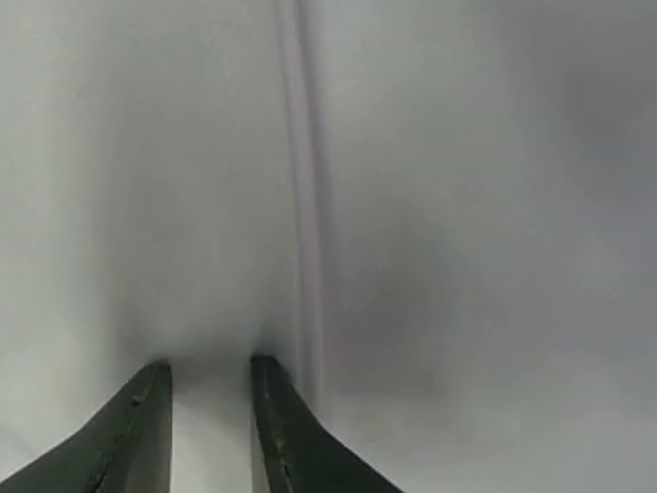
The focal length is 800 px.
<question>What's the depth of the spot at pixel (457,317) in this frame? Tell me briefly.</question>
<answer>From the viewpoint of this photo, the spot at pixel (457,317) is 14.4 cm away.</answer>
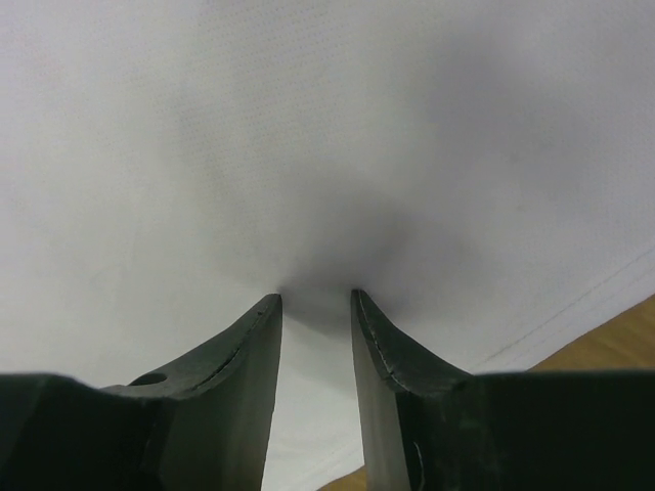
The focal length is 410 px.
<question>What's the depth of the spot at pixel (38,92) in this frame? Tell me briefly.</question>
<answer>From the viewpoint of this photo, the spot at pixel (38,92) is 12.0 cm away.</answer>
